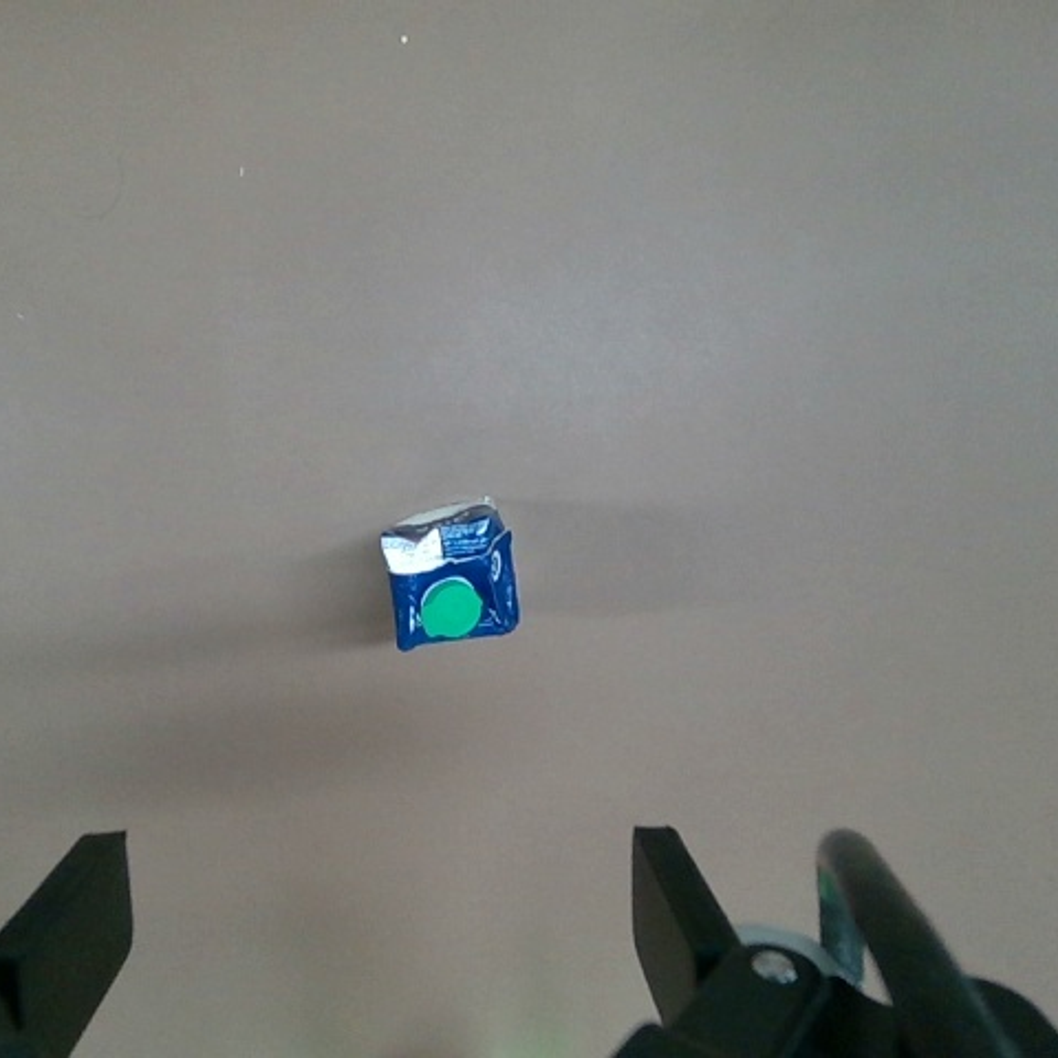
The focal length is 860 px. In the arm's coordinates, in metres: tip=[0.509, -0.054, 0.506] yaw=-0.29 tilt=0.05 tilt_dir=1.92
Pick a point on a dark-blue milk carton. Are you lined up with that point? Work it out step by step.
Dark-blue milk carton: at (448, 552)
Where the gripper would land: (429, 599)
Gap right in the picture ≈ 0.010 m
Gap up in the picture ≈ 0.026 m
Picture right, in the arm's axes = (cos(yaw), sin(yaw)) = (cos(-0.29), sin(-0.29)) = (0.958, -0.286)
Picture up, in the arm's axes = (-sin(yaw), cos(yaw)) = (0.286, 0.958)
Move = gap right × picture right + gap up × picture up = 0.010 × (0.958, -0.286) + 0.026 × (0.286, 0.958) = (0.017, 0.022) m
New position = tip + move = (0.509, -0.054) + (0.017, 0.022) = (0.526, -0.032) m
Distance to move = √(0.017² + 0.022²) = 0.028 m
Lined up (within 0.02 m)? 0.028 ≥ 0.02, so no
